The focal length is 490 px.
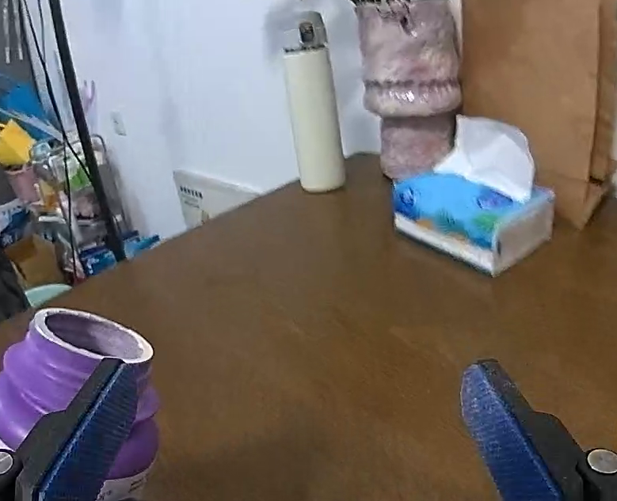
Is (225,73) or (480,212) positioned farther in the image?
(225,73)

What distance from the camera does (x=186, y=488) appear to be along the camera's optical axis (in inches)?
10.18

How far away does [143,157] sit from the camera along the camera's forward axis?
1.538 m

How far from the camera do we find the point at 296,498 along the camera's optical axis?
24.6 cm

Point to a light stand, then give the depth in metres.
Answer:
[53, 9], 0.735 metres

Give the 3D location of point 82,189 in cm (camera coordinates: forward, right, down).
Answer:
(166.8, -83.9, -22.1)

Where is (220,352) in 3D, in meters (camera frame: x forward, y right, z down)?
(0.372, -0.068, 0.080)

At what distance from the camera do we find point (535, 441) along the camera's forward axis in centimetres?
8.1

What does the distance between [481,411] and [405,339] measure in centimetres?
25.5

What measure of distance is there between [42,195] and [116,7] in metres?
0.942

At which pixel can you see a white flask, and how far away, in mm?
(314, 103), 592 mm

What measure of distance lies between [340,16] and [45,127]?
5.849 feet

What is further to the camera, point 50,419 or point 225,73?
point 225,73

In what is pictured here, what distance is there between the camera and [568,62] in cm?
42.3

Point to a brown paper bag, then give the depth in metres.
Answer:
[536,80], 0.463 metres

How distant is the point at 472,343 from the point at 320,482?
0.155 m

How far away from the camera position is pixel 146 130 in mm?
1438

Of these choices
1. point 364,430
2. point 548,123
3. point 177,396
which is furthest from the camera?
point 548,123

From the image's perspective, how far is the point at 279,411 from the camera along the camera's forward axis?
309mm

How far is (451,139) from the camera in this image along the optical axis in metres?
0.612

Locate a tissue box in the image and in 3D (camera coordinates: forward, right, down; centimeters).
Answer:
(473,214), at (41.0, 14.4, -3.0)
